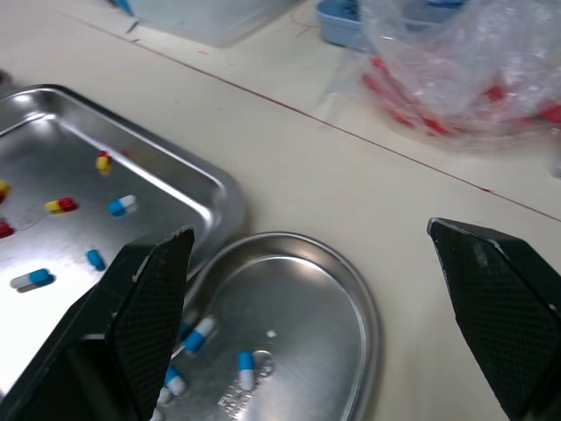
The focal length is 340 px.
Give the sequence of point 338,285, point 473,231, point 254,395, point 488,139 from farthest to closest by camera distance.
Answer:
point 488,139
point 338,285
point 254,395
point 473,231

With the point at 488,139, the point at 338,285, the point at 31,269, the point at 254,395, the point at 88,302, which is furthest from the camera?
the point at 488,139

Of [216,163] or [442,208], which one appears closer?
[442,208]

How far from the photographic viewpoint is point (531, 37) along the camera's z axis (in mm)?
254

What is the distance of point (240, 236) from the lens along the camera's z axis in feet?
0.793

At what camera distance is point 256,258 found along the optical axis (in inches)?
8.80

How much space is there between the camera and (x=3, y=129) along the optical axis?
1.108 feet

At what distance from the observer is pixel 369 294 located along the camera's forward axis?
7.72 inches

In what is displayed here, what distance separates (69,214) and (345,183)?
22.0 cm

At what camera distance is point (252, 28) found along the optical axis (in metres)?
0.474

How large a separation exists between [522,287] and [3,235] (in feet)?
1.039

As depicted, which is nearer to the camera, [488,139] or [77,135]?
[488,139]

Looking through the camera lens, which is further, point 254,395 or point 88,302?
point 254,395

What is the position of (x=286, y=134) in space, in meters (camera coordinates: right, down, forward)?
(0.004, -0.072, 0.322)

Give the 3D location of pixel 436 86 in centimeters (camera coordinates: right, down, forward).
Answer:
(11.7, -9.5, 25.8)

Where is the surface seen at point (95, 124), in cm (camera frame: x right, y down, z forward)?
(-17.8, -8.3, 32.2)

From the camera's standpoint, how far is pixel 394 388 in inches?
6.89

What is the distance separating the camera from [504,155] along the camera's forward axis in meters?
0.289

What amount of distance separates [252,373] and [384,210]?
14.8 centimetres

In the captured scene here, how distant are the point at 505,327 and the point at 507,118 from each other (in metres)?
0.244

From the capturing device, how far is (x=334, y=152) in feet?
0.991

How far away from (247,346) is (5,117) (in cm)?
34.2

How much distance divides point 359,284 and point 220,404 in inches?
3.92
